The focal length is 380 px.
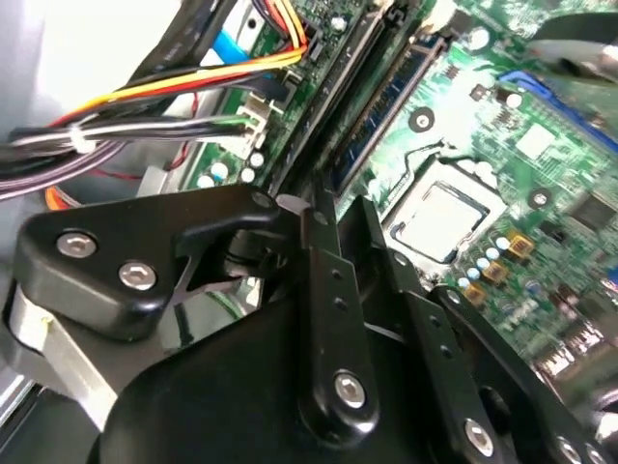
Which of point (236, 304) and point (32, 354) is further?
point (236, 304)

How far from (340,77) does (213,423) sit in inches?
4.72

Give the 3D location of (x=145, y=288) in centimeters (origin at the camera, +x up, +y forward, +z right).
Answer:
(-1.1, 7.0, -3.0)

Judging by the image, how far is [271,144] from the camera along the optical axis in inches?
6.99

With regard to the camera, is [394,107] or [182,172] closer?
[394,107]

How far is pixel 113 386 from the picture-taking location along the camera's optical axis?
64 millimetres

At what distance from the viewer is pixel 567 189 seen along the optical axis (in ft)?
0.625

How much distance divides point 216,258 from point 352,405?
0.060m

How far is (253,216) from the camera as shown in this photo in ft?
0.355

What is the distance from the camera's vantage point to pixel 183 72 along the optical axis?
0.390ft

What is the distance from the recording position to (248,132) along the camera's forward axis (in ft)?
0.514

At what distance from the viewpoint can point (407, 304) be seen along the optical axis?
0.099 m

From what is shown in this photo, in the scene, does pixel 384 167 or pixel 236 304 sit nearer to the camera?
pixel 384 167

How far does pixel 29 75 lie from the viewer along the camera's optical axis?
0.601ft

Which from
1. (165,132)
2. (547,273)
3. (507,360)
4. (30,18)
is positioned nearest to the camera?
(507,360)

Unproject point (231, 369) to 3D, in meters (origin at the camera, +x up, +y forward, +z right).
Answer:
(-0.025, 0.066, -0.013)

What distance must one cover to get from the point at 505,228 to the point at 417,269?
50 mm

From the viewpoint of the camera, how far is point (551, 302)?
0.732 feet

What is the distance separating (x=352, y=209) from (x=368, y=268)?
0.125 feet

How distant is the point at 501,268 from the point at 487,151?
0.065 metres

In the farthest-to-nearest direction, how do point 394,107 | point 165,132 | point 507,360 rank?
point 394,107 > point 165,132 > point 507,360

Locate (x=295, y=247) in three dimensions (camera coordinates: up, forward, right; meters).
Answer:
(-0.006, 0.113, -0.003)
